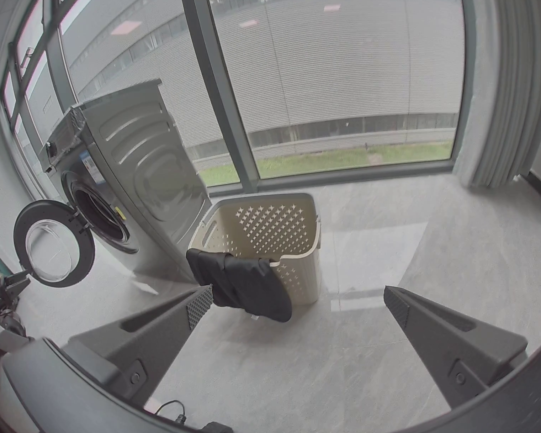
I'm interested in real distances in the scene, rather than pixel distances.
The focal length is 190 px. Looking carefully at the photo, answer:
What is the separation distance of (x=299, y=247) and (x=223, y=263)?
1.239 ft

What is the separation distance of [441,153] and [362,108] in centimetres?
70.9

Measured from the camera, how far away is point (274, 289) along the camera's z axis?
18.69 inches

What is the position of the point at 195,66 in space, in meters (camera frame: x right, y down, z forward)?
(-0.439, -0.798, 0.787)

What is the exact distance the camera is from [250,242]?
0.814 metres

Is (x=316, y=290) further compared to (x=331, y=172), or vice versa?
(x=331, y=172)

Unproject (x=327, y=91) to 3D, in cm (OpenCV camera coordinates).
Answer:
(29.2, -66.4, 81.7)

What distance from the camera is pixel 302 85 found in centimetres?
81.6

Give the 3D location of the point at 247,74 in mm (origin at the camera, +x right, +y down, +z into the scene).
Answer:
(-144, -742, 813)

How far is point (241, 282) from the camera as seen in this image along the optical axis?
1.571 ft

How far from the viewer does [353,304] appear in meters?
0.602

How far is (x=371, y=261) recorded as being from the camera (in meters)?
0.696

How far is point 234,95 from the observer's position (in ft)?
2.981

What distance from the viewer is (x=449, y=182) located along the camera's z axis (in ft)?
2.731

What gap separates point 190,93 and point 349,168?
3.601 feet

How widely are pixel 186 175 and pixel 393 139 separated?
1.190 metres

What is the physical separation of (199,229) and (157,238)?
192mm

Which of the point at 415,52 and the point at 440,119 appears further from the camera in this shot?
the point at 440,119

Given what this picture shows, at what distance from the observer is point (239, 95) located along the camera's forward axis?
0.900 meters

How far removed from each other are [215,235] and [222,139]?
69.3cm

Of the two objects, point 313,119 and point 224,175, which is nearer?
point 313,119
